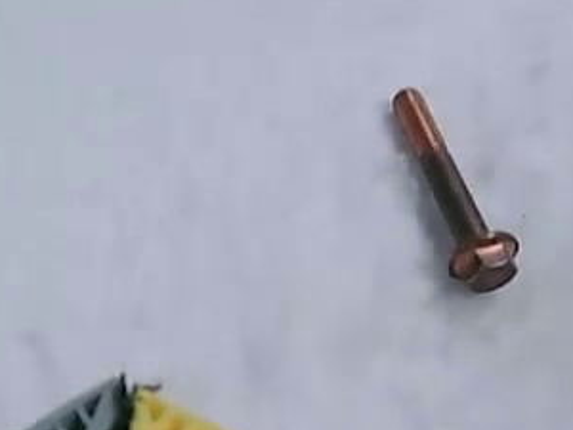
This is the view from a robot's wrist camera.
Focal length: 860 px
Q1. Estimate the depth separation of the spot at pixel 243,94 relative to the spot at pixel 182,383. Report lengths in centimeters.
A1. ~5.5 centimeters

Q2. Estimate depth: the spot at pixel 329,67. Report lengths in centimeters.
A2. ~30.1 centimeters

Q3. How long would a straight line from the spot at pixel 484,341 to the spot at pixel 270,106 be (centimeters)?
A3. ~10.7 centimeters

